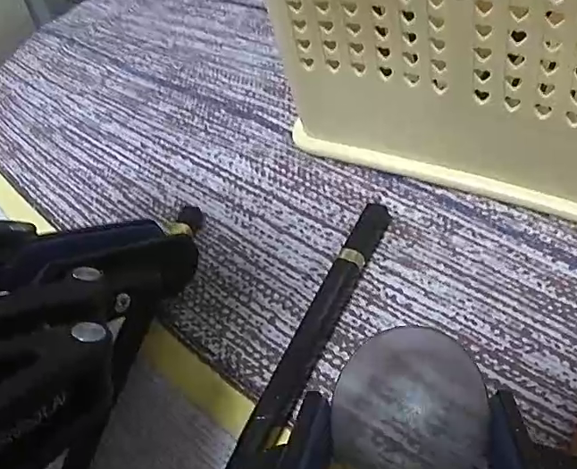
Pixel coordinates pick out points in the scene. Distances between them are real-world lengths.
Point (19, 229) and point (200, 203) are 6.7 cm apart.
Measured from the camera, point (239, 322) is 15.7 cm away.
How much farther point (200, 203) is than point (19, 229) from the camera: 4.6 cm.
